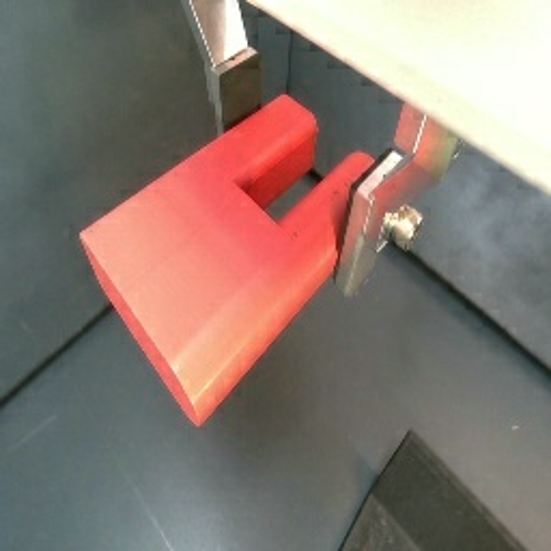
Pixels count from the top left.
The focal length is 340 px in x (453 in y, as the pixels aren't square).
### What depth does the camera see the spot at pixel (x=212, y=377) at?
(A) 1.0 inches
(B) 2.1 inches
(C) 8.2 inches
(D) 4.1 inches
D

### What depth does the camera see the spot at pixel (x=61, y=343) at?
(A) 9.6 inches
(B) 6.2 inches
A

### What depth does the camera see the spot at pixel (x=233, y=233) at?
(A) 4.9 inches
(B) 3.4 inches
A

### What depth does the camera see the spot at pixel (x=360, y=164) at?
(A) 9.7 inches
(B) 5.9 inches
B

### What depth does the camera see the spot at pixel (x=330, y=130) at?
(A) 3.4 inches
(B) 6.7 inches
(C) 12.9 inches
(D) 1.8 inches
C

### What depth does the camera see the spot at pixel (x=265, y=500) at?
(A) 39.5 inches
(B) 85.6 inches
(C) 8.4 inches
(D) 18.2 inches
C

